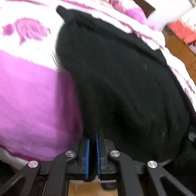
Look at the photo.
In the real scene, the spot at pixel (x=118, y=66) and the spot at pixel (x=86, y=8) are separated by 486 millimetres, point to point.
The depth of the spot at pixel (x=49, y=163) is 64 millimetres.
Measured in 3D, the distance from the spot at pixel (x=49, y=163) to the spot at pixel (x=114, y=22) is 572 millimetres.
